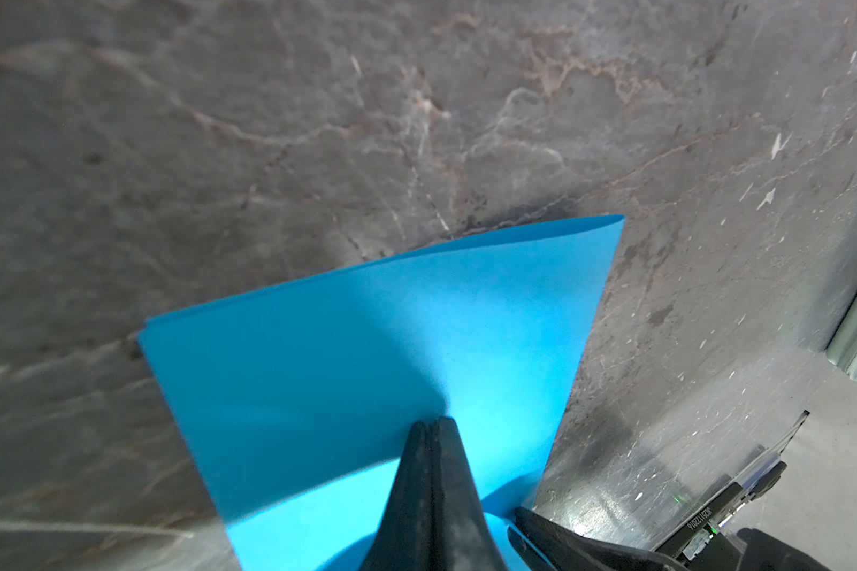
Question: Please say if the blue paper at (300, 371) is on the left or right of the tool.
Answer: Left.

